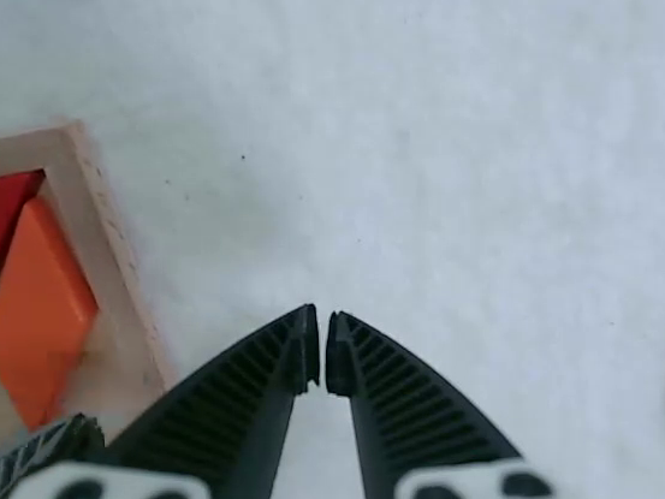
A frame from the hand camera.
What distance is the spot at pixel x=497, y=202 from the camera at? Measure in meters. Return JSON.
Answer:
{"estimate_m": 0.139}
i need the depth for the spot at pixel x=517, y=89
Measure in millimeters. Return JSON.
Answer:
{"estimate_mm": 126}
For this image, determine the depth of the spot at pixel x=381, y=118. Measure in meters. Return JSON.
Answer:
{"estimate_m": 0.132}
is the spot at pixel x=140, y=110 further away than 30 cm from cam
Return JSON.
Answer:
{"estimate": false}
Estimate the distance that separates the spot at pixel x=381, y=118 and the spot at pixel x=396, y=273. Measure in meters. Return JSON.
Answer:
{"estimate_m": 0.043}
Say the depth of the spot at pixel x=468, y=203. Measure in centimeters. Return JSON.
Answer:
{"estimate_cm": 14.0}
